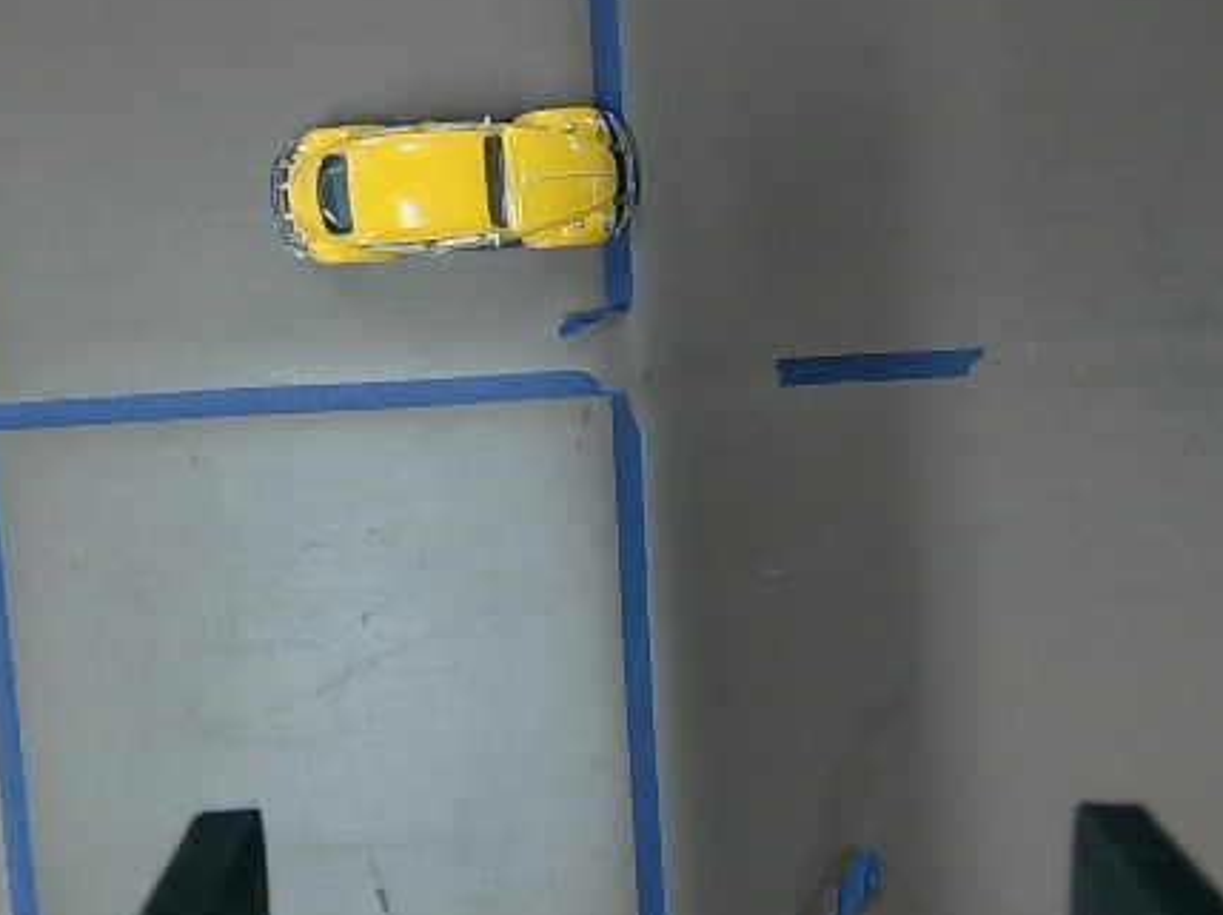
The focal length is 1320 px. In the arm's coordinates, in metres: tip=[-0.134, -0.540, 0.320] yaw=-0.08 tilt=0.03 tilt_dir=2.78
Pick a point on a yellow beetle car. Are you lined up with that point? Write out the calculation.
Yellow beetle car: pixel (545, 178)
Where the gripper would land: (630, 414)
Gap right in the image ≈ -0.029 m
Gap up in the image ≈ 0.087 m
Image right, in the arm's axes = (cos(yaw), sin(yaw)) = (cos(-0.08), sin(-0.08)) = (0.997, -0.080)
Image up, in the arm's axes = (-sin(yaw), cos(yaw)) = (0.080, 0.997)
Move = gap right × image right + gap up × image up = -0.029 × (0.997, -0.080) + 0.087 × (0.080, 0.997) = (-0.022, 0.089) m
Target = tip + move = (-0.134, -0.540) + (-0.022, 0.089) = (-0.156, -0.451) m
Length of the move = √((-0.022)² + 0.089²) = 0.092 m
Lined up (within 0.02 m)? 0.092 ≥ 0.02, so no
